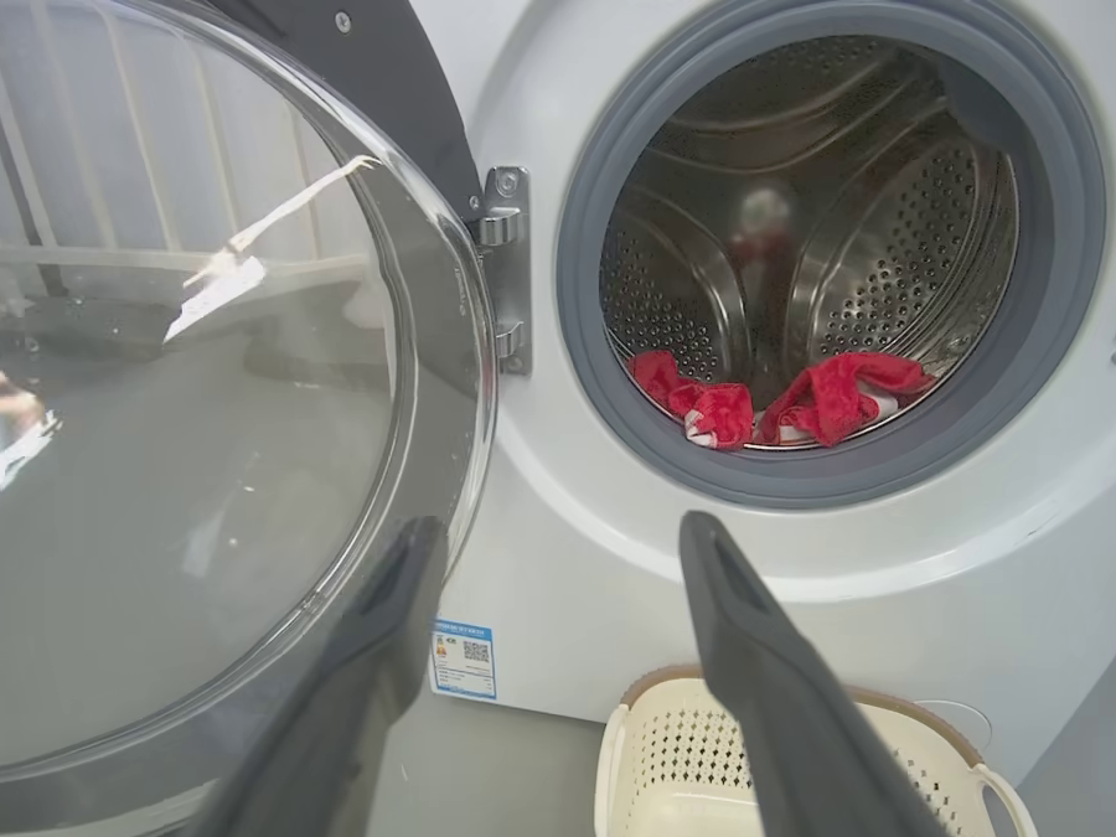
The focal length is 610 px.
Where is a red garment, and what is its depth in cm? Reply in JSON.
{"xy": [854, 386], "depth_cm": 49.6}
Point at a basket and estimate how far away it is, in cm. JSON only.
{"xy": [678, 828], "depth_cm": 57.9}
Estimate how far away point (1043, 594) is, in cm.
46.4
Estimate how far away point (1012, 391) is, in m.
0.410
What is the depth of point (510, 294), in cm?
44.3
